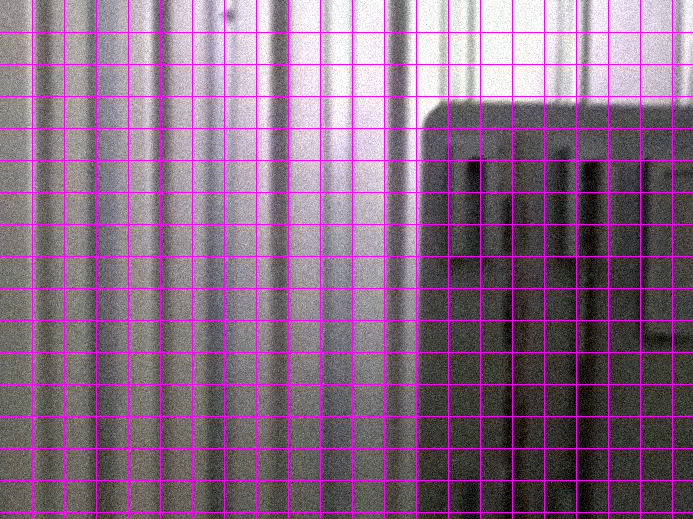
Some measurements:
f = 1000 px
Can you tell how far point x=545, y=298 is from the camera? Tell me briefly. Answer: 32.4cm.
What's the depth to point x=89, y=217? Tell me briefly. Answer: The camera is 34.4cm from point x=89, y=217.
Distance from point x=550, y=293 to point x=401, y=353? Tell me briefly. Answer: That's roughly 5.4cm.
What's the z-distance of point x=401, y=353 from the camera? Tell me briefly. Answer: The camera is 33.8cm from point x=401, y=353.
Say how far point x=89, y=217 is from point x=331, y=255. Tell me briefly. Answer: Best guess: 8.2cm.
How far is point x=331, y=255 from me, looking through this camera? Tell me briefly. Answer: 33.9cm.
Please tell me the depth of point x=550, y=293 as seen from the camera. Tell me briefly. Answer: I'd say 32.4cm.
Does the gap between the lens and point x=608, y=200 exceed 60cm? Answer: no
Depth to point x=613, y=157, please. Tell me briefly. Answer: Estimated at 29.7cm.
